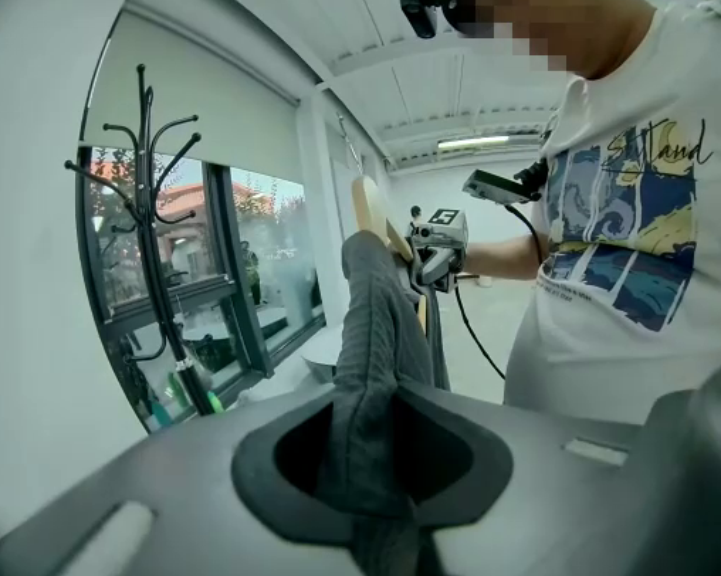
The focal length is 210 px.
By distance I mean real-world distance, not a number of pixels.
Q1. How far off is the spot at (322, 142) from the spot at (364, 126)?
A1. About 1.13 m

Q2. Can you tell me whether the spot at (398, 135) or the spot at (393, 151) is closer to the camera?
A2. The spot at (398, 135)

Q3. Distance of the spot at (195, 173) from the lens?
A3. About 0.93 m

